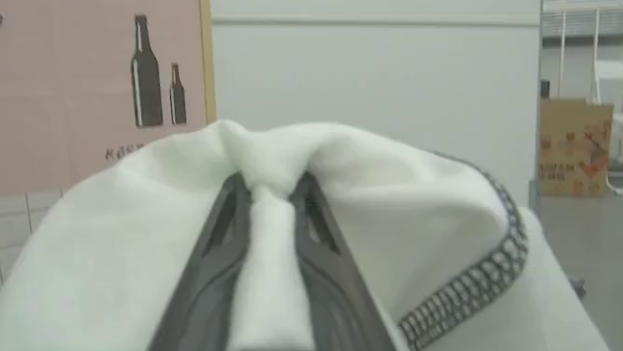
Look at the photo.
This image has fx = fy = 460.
What is the distance between the camera and the spot at pixel (81, 14)?
Answer: 64.4 cm
When you look at this picture and think about how far things are from the camera, which would you say is nearer, the spot at pixel (91, 160) or the spot at pixel (419, 44)?
Answer: The spot at pixel (91, 160)
Which is the more distant of the spot at pixel (289, 71) and the spot at pixel (425, 109)?
Answer: The spot at pixel (425, 109)
Estimate the camera's range to the spot at pixel (308, 43).
Answer: 106.7 cm
From this vantage point, how far off is the spot at pixel (11, 192)?
Answer: 62.5 cm
